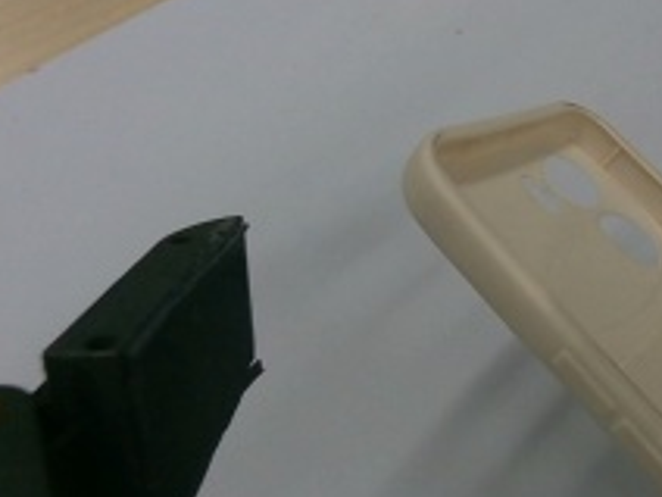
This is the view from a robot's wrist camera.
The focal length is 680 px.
Which is closer to where the photo was taken from, the spot at (329,179) or the spot at (138,457)? the spot at (138,457)
Which has the larger depth value, the spot at (438,92) or the spot at (285,411)? the spot at (438,92)
What is the direct line distance between the spot at (329,179) and the spot at (576,60)? 12.9 cm
the depth at the spot at (576,60)? 29.5 cm
